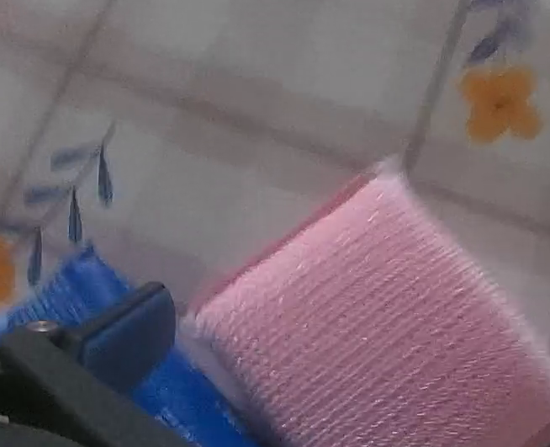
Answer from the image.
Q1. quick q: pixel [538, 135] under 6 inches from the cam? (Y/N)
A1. N

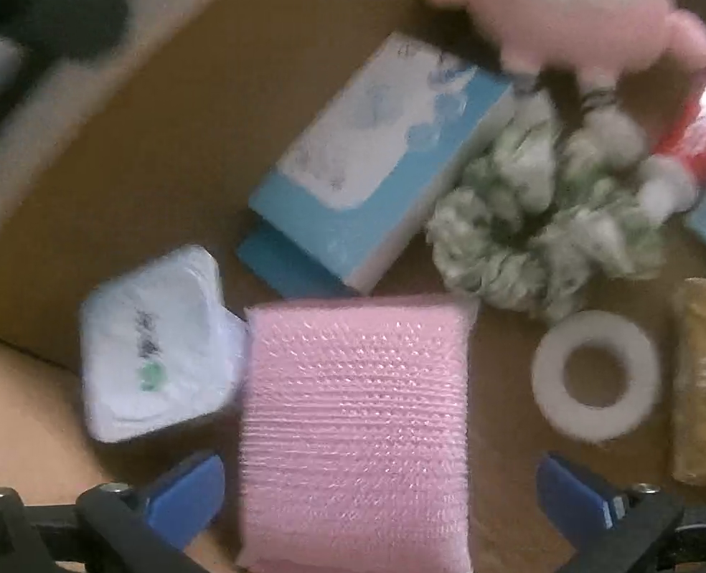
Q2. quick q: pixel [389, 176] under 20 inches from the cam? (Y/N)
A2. Y

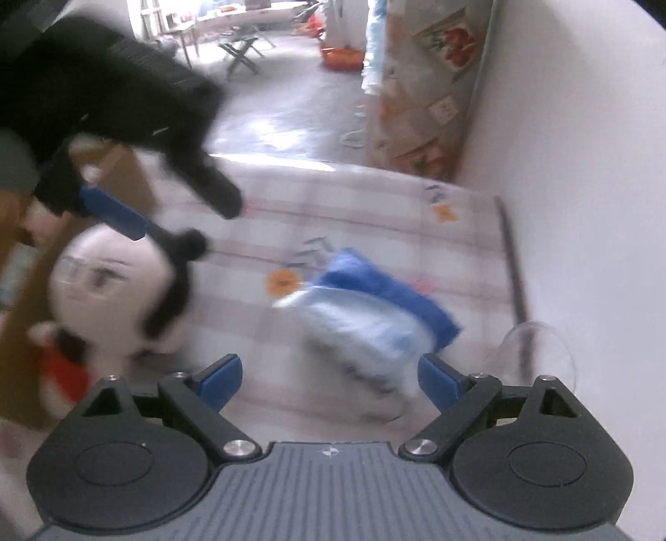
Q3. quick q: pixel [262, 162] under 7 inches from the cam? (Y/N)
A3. N

